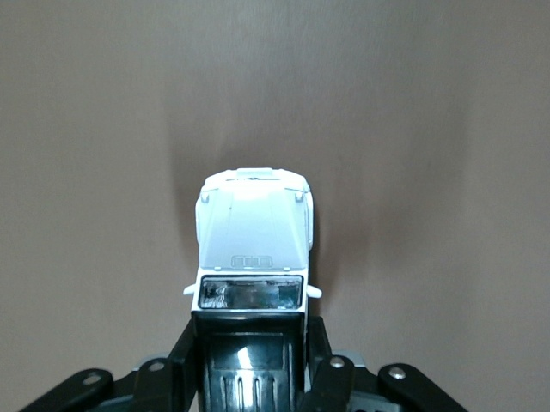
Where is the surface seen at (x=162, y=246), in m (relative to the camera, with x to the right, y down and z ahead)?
(-0.059, 0.019, 0.171)

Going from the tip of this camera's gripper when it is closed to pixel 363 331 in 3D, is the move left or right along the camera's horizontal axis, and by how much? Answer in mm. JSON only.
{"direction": "right", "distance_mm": 55}

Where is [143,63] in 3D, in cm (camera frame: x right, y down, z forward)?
(-6.3, -6.9, 15.5)

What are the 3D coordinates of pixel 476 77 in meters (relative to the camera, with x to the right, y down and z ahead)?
(0.088, -0.058, 0.146)

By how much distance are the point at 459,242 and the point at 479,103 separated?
6.5cm

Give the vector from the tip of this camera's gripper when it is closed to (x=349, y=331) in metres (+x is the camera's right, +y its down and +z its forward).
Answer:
(0.048, 0.001, 0.008)

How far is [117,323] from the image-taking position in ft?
0.594

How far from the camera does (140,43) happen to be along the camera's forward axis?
15.3 centimetres

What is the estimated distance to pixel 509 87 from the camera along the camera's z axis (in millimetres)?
146

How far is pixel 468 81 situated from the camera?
0.146 m

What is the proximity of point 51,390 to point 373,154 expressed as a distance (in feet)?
0.495

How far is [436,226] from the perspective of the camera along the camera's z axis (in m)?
0.159

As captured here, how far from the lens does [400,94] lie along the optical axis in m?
0.149

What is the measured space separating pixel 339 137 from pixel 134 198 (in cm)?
10.6

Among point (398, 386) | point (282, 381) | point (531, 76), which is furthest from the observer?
point (531, 76)

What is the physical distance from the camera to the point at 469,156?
15.2cm

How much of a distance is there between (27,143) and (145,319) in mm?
109

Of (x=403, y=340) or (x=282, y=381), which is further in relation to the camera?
(x=403, y=340)

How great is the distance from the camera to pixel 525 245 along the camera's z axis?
158mm

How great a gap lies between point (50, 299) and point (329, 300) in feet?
0.499

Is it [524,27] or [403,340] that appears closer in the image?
[524,27]

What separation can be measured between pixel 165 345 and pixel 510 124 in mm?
204

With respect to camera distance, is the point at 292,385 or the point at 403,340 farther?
the point at 403,340

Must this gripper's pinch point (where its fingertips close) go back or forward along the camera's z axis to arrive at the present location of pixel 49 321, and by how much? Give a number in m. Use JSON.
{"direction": "forward", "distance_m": 0.020}

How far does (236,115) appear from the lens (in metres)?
0.156

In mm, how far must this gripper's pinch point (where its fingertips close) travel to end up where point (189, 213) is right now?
69

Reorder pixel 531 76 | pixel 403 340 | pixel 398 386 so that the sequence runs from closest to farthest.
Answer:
pixel 398 386
pixel 531 76
pixel 403 340
